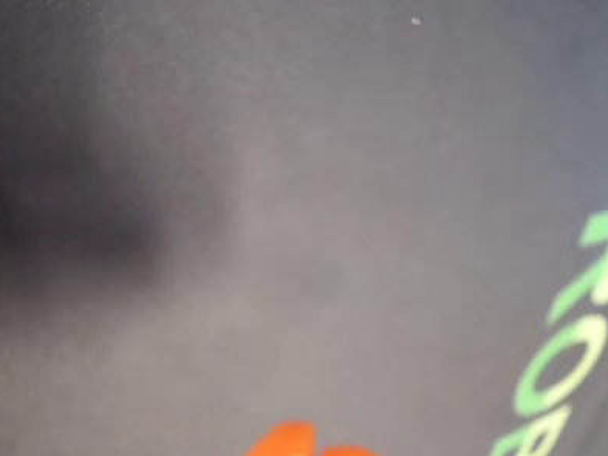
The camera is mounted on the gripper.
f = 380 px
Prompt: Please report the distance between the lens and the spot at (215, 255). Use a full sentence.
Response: Looking through the camera, the spot at (215, 255) is about 20.5 cm away.

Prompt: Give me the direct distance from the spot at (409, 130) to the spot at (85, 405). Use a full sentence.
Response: The distance separating the spot at (409, 130) and the spot at (85, 405) is roughly 24.2 cm.

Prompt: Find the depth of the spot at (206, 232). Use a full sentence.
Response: The camera's distance to the spot at (206, 232) comes out to 19.9 cm.

